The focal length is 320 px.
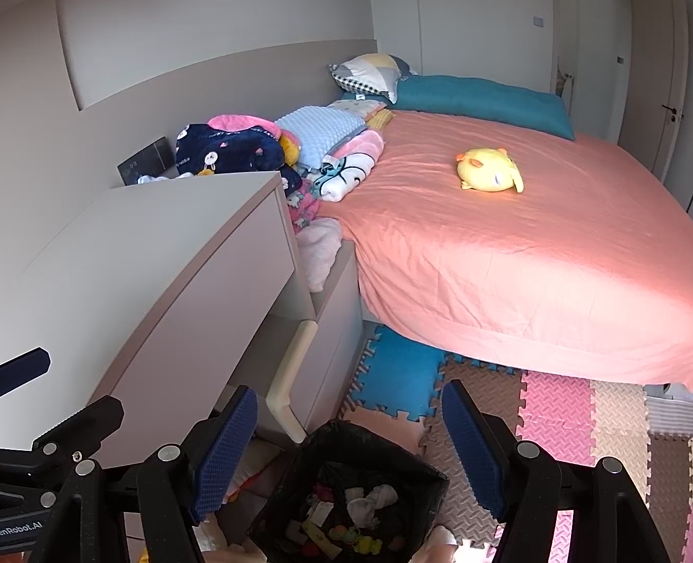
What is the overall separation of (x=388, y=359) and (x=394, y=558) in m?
0.645

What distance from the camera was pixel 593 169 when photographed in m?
1.046

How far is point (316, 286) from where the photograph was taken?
68.5cm

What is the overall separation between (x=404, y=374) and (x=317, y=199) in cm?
61.0

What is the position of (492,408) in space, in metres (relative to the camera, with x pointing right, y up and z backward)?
(0.453, -0.384, -0.847)

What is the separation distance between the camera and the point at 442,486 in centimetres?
53.1

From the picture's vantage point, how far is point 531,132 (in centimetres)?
138.4

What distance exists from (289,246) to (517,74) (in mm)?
2810

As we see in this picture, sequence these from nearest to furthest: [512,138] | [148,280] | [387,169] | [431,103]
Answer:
[148,280] → [387,169] → [512,138] → [431,103]

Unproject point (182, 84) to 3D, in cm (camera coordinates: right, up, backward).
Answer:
(-46.9, 58.1, -69.1)

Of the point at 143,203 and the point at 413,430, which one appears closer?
the point at 143,203

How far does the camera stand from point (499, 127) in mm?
1415

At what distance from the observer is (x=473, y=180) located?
873 millimetres

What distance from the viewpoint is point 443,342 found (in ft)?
3.069

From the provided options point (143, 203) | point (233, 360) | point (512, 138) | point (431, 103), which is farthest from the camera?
point (431, 103)

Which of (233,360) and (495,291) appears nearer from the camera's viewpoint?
(233,360)

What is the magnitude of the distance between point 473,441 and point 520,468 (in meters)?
0.019

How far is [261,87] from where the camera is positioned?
1.034m

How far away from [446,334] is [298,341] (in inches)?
19.72

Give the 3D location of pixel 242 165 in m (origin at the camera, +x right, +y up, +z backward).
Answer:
(-0.222, 0.251, -0.624)

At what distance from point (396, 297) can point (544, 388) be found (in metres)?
0.598

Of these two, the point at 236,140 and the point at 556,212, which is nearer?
the point at 236,140

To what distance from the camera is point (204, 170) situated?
65.0 centimetres
